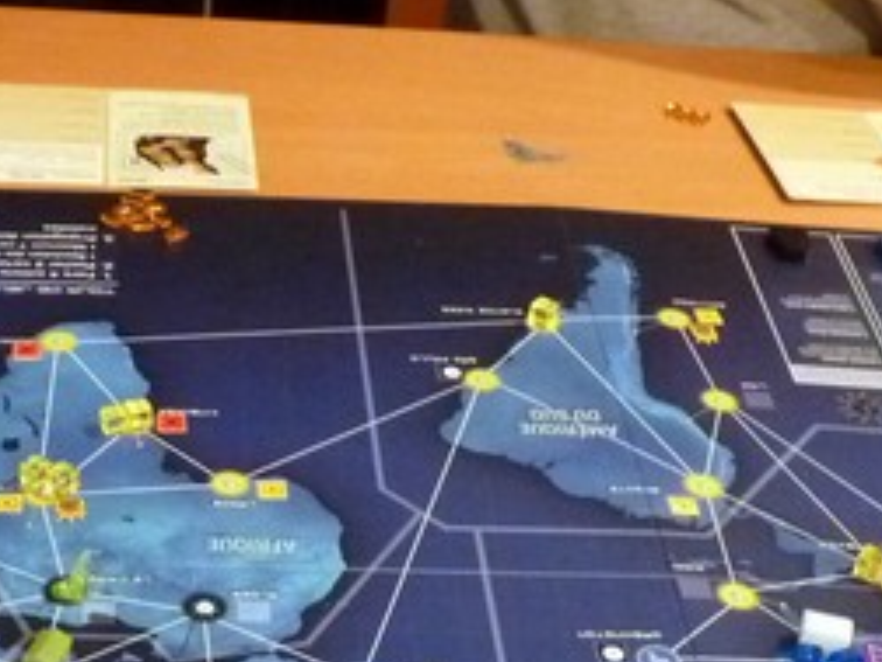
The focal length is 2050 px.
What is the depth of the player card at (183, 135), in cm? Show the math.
Edges: (105, 138), (255, 143)
Actual size ≈ 6.5 cm
Apparent size = √((255 - 105)² + (143 - 138)²) = 150 px
Distance = focal length · actual size / apparent size = 2050 · 6.5 / 150 = 88.8 cm
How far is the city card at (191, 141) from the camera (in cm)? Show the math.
Edges: (105, 138), (255, 143)
Actual size ≈ 6.5 cm
Apparent size = √((255 - 105)² + (143 - 138)²) = 150 px
Distance = focal length · actual size / apparent size = 2050 · 6.5 / 150 = 88.8 cm
